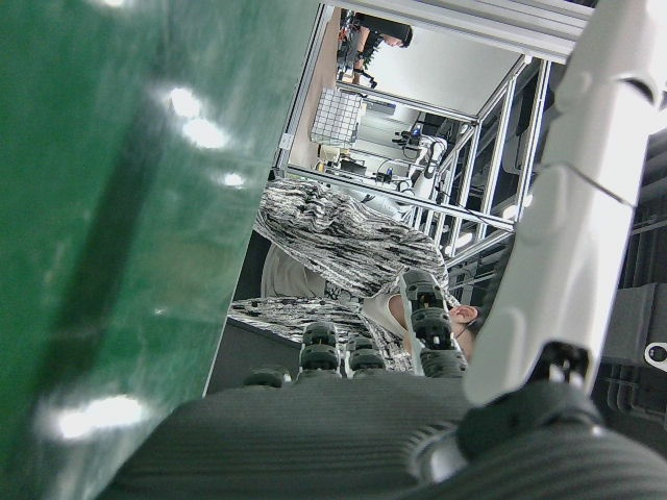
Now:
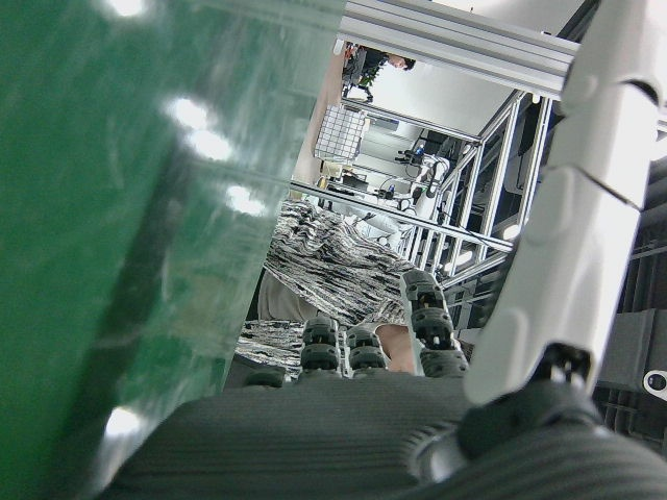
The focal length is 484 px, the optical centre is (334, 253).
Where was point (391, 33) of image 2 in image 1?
out of view
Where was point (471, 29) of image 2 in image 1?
out of view
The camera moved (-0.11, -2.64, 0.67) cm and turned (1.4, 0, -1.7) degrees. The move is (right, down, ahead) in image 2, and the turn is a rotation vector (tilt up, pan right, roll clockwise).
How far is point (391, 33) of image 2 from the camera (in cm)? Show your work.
Same point in image 1: out of view, so can't triangulate
Estimated depth ≈ 54.4 cm
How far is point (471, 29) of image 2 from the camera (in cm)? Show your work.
Same point in image 1: out of view, so can't triangulate
Estimated depth ≈ 54.8 cm
